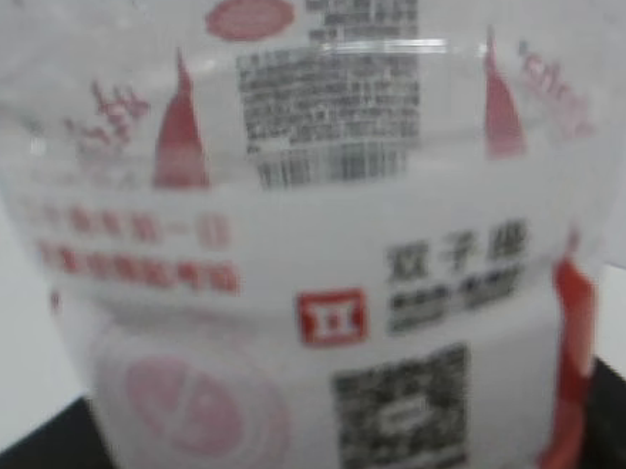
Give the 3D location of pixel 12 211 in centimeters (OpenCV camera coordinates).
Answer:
(-16.1, -1.3, 39.1)

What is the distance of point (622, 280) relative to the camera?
289 millimetres

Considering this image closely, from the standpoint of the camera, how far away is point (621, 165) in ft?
0.931

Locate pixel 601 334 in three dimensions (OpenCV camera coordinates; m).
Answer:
(0.109, 0.038, 0.260)

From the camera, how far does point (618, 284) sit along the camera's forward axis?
0.942ft

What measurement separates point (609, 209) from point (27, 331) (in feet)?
0.820

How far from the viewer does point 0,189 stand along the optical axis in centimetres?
41.5

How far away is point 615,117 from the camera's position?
0.277m

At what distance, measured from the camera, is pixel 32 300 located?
320 mm

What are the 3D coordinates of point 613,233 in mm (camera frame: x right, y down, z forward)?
(132, 0, 300)

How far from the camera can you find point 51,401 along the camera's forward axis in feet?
0.856

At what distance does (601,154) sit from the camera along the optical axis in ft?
0.941

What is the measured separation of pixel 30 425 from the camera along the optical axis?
9.83 inches
